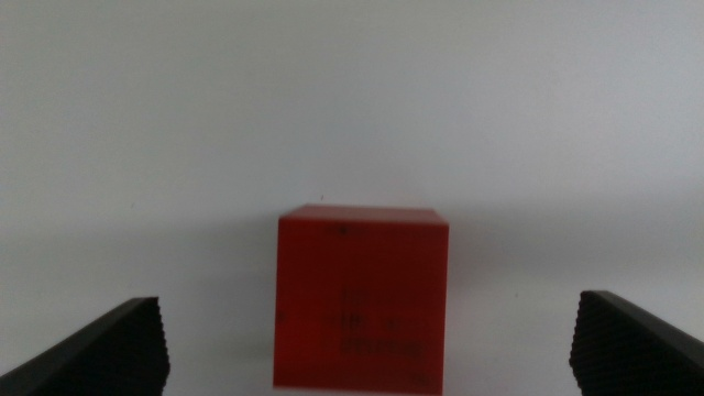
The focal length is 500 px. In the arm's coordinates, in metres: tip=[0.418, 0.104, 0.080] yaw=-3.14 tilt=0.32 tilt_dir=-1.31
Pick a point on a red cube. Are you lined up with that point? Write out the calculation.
Red cube: at (363, 270)
Where the gripper would land: (383, 293)
Error right in the image ≈ -0.006 m
Error up in the image ≈ 0.007 m
Image right, in the arm's axes = (cos(yaw), sin(yaw)) = (cos(-3.14), sin(-3.14)) = (-1.000, -0.002)
Image up, in the arm's axes = (-sin(yaw), cos(yaw)) = (0.002, -1.000)
Move = error right × image right + error up × image up = -0.006 × (-1.000, -0.002) + 0.007 × (0.002, -1.000) = (0.006, -0.007) m
Goal = tip + move = (0.418, 0.104) + (0.006, -0.007) = (0.424, 0.097) m
Length of the move = √(0.006² + (-0.007)²) = 0.009 m
Lined up (within 0.02 m)? 0.009 < 0.02, so yes
